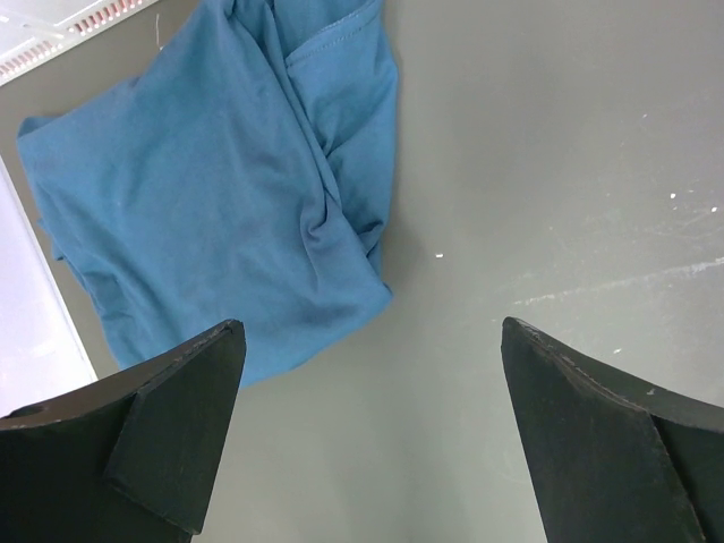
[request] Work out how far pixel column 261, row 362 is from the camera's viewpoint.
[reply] 11.0 in from the camera.
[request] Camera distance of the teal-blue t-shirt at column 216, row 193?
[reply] The depth is 11.0 in.
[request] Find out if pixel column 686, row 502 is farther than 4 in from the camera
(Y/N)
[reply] N
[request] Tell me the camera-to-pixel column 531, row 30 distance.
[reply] Around 9.2 in.
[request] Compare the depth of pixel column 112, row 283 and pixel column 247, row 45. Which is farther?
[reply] That's pixel column 112, row 283.
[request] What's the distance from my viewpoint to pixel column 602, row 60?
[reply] Maybe 9.0 in.
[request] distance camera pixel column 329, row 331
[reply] Its depth is about 10.3 in.
